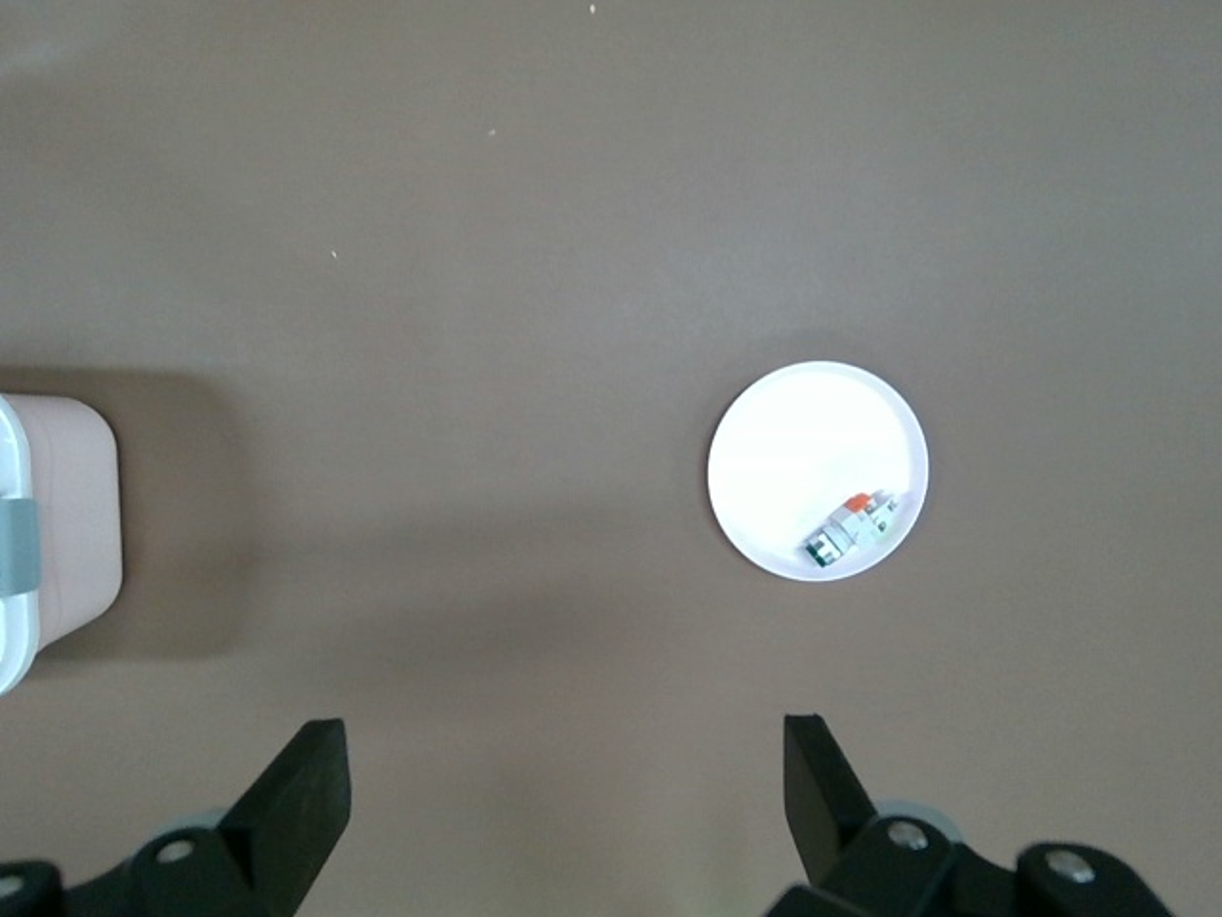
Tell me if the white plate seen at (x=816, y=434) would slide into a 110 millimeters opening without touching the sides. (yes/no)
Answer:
no
